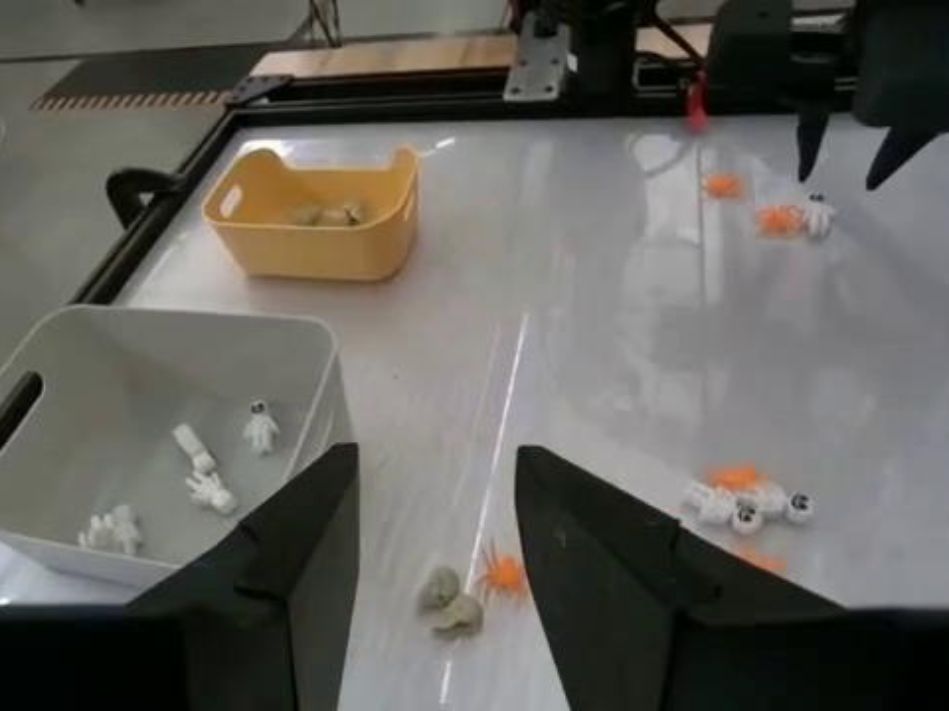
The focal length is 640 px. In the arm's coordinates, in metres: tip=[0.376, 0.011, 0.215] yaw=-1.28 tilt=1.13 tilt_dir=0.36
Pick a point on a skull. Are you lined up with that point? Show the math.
Skull: pixel (443, 597)
Going straight down, the gripper lands: below the image
Error right in the image ≈ -0.014 m
Error up in the image ≈ 0.070 m
Image right, in the arm's axes = (cos(yaw), sin(yaw)) = (cos(-1.28), sin(-1.28)) = (0.287, -0.958)
Image up, in the arm's axes = (-sin(yaw), cos(yaw)) = (0.958, 0.287)
Move = error right × image right + error up × image up = -0.014 × (0.287, -0.958) + 0.070 × (0.958, 0.287) = (0.063, 0.034) m
Target = tip + move = (0.376, 0.011) + (0.063, 0.034) = (0.439, 0.045) m
Distance to move = √(0.063² + 0.034²) = 0.072 m
Lined up (within 0.02 m)? 0.072 ≥ 0.02, so no
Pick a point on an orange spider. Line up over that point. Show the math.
Orange spider: pixel (501, 575)
Going straight down, the gripper lands: below the image
Error right in the image ≈ 0.015 m
Error up in the image ≈ 0.082 m
Image right, in the arm's axes = (cos(yaw), sin(yaw)) = (cos(-1.28), sin(-1.28)) = (0.287, -0.958)
Image up, in the arm's axes = (-sin(yaw), cos(yaw)) = (0.958, 0.287)
Move = error right × image right + error up × image up = 0.015 × (0.287, -0.958) + 0.082 × (0.958, 0.287) = (0.083, 0.009) m
Target = tip + move = (0.376, 0.011) + (0.083, 0.009) = (0.459, 0.020) m
Distance to move = √(0.083² + 0.009²) = 0.083 m
Lined up to begin with (within 0.02 m)? 0.083 ≥ 0.02, so no
